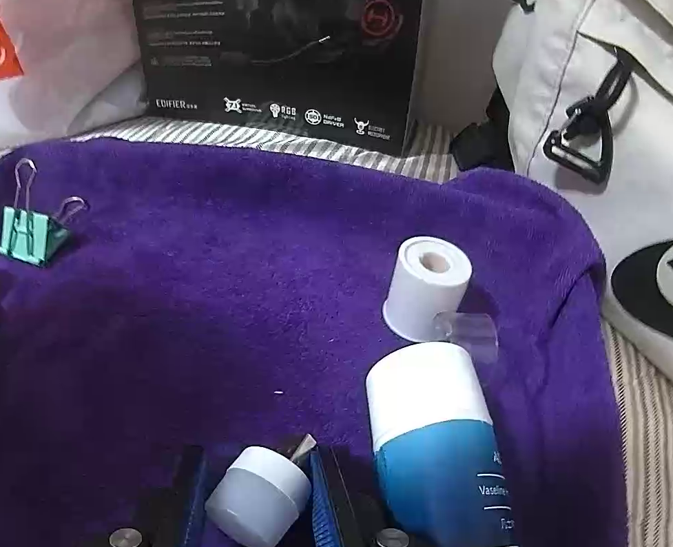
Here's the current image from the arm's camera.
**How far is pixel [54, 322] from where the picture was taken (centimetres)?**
15.4

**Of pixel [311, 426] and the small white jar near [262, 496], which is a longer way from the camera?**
pixel [311, 426]

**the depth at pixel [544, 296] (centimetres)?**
16.9

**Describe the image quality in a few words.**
Slightly soft and grainy

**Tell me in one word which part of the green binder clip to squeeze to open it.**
Handles

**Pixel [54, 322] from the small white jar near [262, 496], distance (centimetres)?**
12.6

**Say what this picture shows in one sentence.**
A gripper holds a small white-lidded container over a purple towel, with a blue and white bottle, a white spool-like object, a clear plastic piece and a green binder clip nearby, and a black box and a pale bag behind.

